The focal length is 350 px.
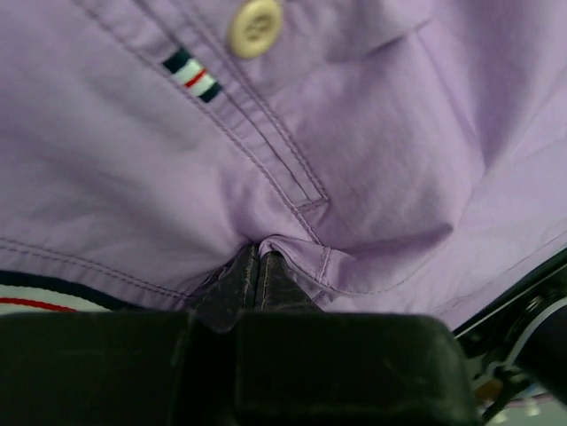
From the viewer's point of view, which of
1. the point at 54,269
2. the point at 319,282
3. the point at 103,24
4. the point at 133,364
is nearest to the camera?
the point at 133,364

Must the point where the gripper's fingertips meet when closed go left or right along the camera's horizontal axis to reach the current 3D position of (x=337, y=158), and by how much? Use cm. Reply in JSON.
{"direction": "right", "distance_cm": 2.8}

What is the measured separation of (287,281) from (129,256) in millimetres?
63

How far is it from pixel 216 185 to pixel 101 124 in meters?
0.04

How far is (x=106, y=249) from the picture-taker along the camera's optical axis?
4.84 inches

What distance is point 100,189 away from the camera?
112 millimetres

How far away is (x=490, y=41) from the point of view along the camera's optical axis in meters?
0.14

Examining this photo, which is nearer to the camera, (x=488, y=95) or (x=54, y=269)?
(x=54, y=269)

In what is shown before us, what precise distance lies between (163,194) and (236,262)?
3.3 cm

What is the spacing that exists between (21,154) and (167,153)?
42 mm

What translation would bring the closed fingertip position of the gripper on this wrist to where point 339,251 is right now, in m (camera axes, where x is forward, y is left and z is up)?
(0.003, -0.031, 0.000)

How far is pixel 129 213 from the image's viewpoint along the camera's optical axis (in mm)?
118

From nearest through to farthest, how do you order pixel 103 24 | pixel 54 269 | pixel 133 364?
pixel 133 364, pixel 103 24, pixel 54 269

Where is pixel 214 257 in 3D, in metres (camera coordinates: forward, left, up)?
(0.132, 0.025, -0.017)

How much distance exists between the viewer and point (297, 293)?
92 millimetres

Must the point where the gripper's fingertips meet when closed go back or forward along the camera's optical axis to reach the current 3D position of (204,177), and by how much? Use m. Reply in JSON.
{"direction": "back", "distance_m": 0.029}

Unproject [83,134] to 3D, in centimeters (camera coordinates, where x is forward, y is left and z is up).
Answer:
(10.0, 5.8, 2.3)

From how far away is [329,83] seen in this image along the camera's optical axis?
12.5cm

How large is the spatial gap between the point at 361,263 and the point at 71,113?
0.12 meters

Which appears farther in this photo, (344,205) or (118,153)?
(344,205)

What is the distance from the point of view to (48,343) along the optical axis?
31mm

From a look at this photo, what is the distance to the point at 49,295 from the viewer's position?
119 millimetres

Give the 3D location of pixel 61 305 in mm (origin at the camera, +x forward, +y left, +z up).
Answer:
(122, 79, -34)

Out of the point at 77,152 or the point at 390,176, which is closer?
the point at 77,152

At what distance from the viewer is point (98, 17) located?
0.304ft

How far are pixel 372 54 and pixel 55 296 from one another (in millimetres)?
142

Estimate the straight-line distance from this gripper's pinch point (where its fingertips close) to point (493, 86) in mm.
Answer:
123
